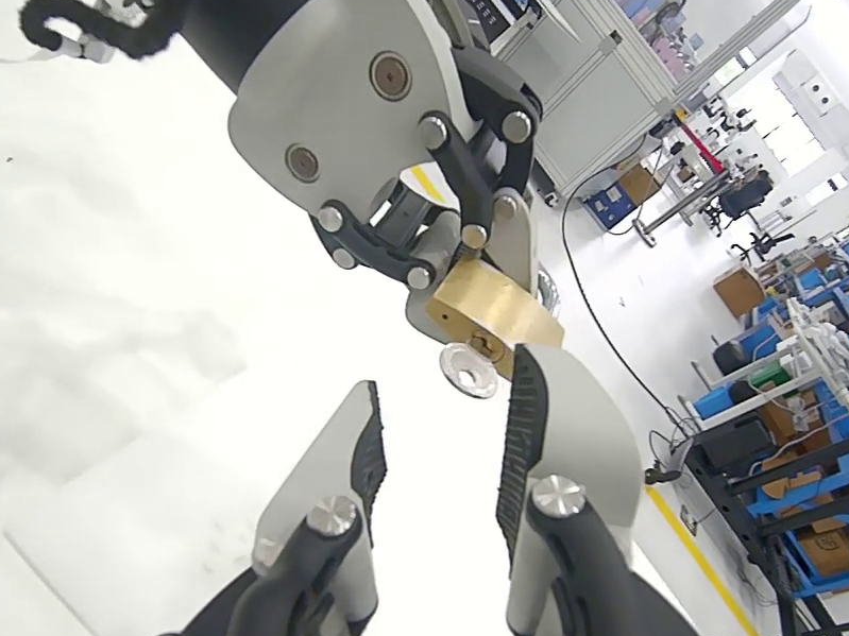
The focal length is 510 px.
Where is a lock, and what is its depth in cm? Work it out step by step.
Position in the image: (495, 310)
Edges: (475, 348), (521, 287)
Size in the image = sqrt((521 - 475)^2 + (348 - 287)^2) = 76 px
Physical size: about 2.4 cm
Distance from the camera = focal length * physical size / size in the image = 510 * 2.4 / 76 = 16.1 cm
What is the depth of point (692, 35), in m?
2.805
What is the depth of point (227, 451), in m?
0.321
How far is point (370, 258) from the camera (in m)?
0.165
